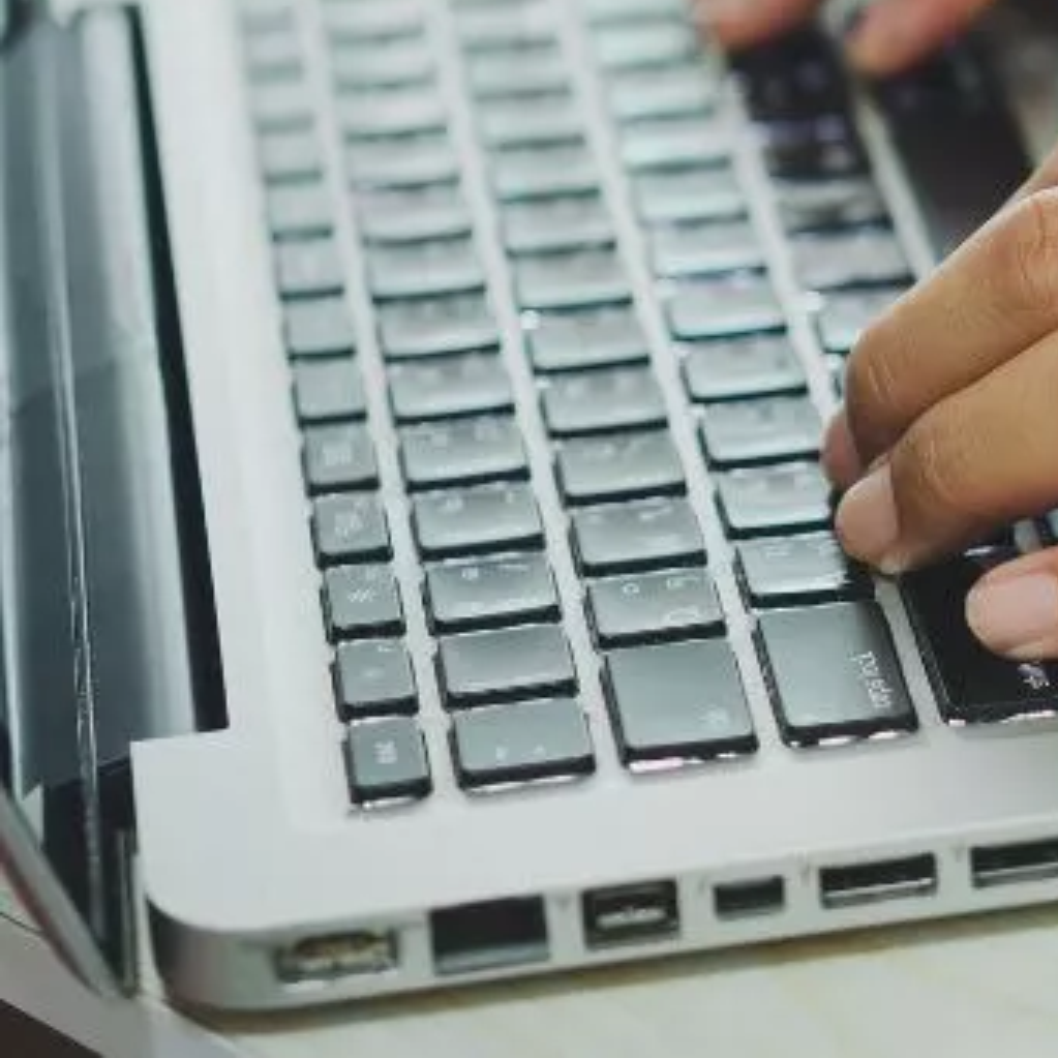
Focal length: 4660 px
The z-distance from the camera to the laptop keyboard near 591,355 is 69cm.
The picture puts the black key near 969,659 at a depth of 62cm.
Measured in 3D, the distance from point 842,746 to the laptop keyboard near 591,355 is 10cm.
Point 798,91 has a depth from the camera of 78cm.
